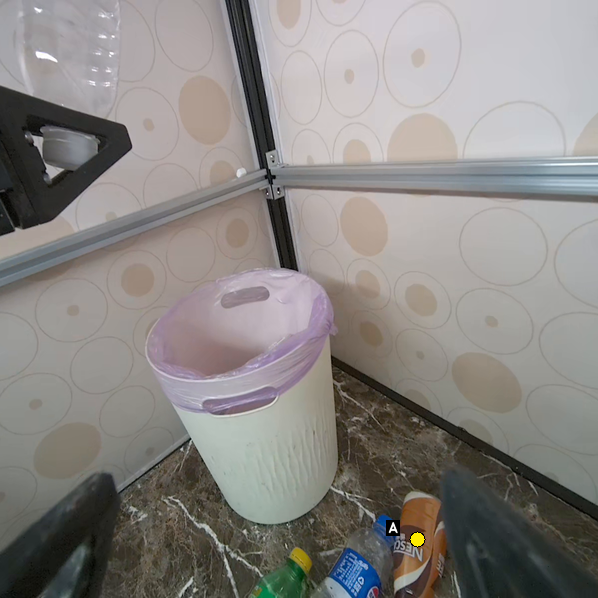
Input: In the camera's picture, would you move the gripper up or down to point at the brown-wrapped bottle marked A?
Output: I'd say down.
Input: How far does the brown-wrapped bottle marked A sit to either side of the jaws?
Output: It comes to 17.5cm right.
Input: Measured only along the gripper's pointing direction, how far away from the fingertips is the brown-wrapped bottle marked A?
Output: 18.0cm along the approach axis.
